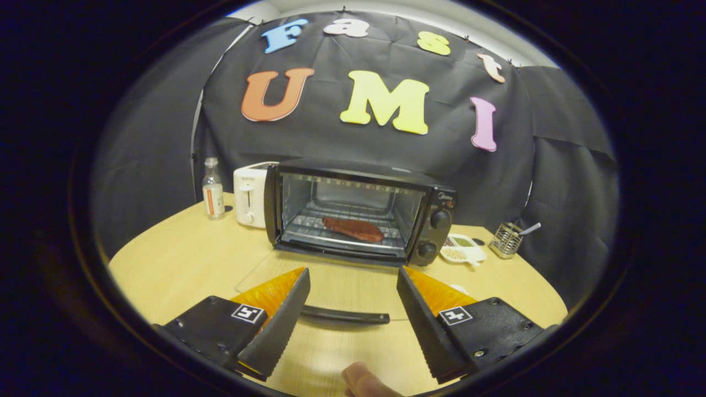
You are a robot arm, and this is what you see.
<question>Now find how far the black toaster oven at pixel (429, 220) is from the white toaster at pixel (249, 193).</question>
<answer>Estimated: 0.389m.</answer>
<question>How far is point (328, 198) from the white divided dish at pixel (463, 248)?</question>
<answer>~0.423m</answer>
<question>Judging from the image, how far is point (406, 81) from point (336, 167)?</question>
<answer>I get 0.623m.</answer>
